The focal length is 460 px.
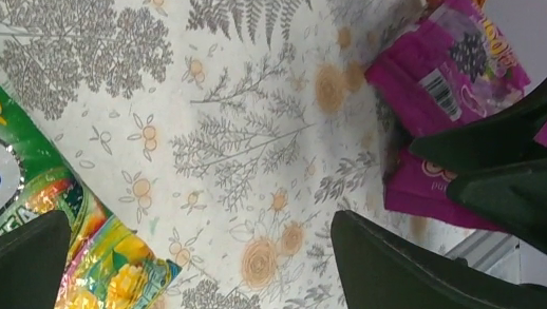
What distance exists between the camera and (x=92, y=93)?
0.263m

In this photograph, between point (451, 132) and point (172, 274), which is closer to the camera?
point (172, 274)

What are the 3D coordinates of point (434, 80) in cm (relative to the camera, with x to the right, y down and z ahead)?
(14.0, -6.5, 42.4)

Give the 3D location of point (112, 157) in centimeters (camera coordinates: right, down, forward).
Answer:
(-10.1, 0.2, 27.3)

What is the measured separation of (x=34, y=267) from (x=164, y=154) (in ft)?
0.640

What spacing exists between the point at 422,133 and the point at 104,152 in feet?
1.022

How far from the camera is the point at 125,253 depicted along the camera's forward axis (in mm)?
232

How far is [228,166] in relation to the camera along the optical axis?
343 mm

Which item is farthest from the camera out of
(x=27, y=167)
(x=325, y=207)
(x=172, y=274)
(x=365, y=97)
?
(x=365, y=97)

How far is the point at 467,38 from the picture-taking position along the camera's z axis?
0.464 metres

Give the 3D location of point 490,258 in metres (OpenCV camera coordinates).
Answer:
(0.315, 0.154, 0.713)

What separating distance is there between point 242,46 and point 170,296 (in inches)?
7.59

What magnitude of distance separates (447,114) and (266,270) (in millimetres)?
214

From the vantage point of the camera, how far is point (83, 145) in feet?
0.851

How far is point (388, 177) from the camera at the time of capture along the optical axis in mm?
506

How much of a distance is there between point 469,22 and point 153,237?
1.235 feet

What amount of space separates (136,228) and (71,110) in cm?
8.7

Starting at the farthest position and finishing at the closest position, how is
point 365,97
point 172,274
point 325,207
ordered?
point 365,97, point 325,207, point 172,274

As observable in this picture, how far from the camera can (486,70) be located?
19.29 inches

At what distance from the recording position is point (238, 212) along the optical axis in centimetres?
35.1

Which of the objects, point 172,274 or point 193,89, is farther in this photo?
point 193,89

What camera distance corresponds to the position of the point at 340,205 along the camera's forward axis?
1.467ft

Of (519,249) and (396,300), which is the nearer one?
(396,300)
